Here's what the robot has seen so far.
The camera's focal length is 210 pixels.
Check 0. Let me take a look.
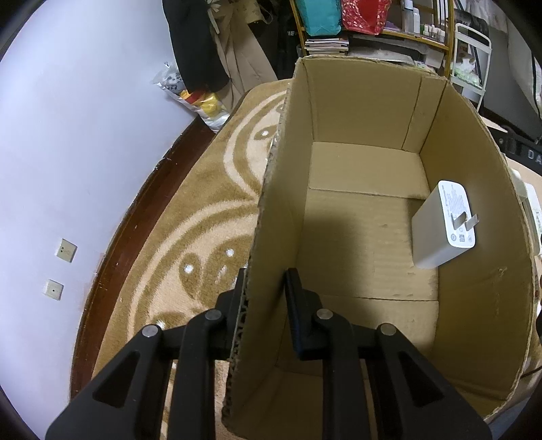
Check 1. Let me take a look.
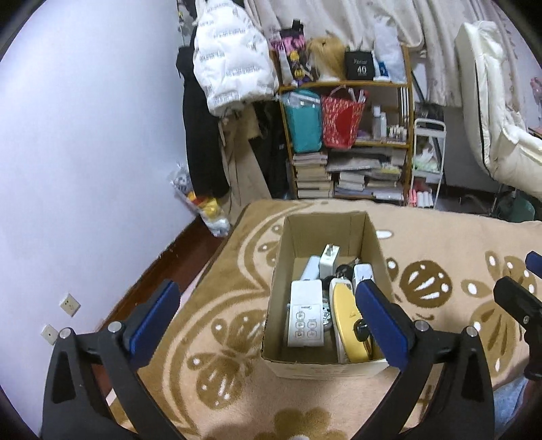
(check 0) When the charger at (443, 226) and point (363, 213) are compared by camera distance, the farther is point (363, 213).
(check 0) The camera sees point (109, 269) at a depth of 808 millimetres.
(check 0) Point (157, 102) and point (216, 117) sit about 316 millimetres from each other.
